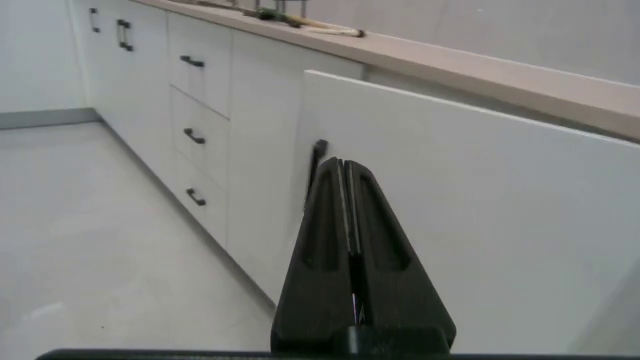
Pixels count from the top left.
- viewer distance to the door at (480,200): 0.433 meters
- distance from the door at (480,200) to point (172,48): 1.056 meters
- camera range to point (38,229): 1.250 meters
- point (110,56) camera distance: 1.604 meters
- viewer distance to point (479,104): 0.415 meters
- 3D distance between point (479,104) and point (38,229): 1.561 meters
